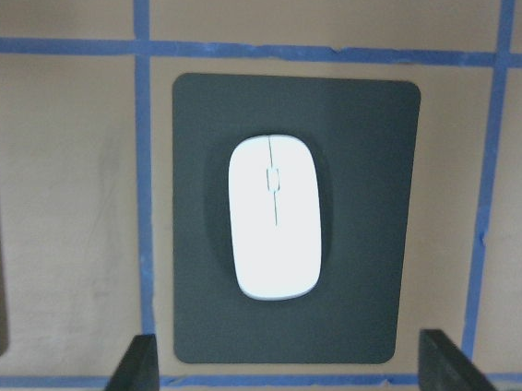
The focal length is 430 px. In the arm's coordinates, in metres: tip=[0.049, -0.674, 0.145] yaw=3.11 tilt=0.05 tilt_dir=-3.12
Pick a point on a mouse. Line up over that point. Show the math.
Mouse: pixel (275, 219)
Where the gripper would land: (264, 256)
Error right in the picture ~ 0.007 m
Error up in the picture ~ 0.025 m
Picture right, in the arm's axes = (cos(yaw), sin(yaw)) = (cos(3.11), sin(3.11)) = (-1.000, 0.032)
Picture up, in the arm's axes = (-sin(yaw), cos(yaw)) = (-0.032, -1.000)
Move = error right * picture right + error up * picture up = 0.007 * (-1.000, 0.032) + 0.025 * (-0.032, -1.000) = (-0.008, -0.025) m
New position = tip + move = (0.049, -0.674) + (-0.008, -0.025) = (0.041, -0.699) m
Length of the move = sqrt((-0.008)**2 + (-0.025)**2) = 0.026 m
Lined up before moving (within 0.02 m)? 0.026 >= 0.02, so no
